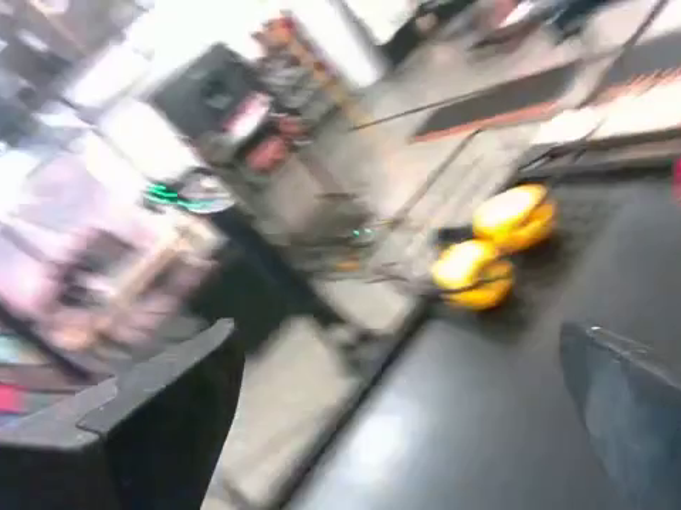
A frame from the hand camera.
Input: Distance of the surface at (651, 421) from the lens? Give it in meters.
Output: 0.074 m.
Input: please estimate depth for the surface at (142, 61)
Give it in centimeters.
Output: 367.3 cm.
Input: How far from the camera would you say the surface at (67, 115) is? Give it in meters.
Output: 3.483 m.
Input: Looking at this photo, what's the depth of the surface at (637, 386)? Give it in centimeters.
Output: 7.7 cm.
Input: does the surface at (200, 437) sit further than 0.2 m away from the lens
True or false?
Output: False.
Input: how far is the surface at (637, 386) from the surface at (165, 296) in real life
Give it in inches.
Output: 135.4 in.
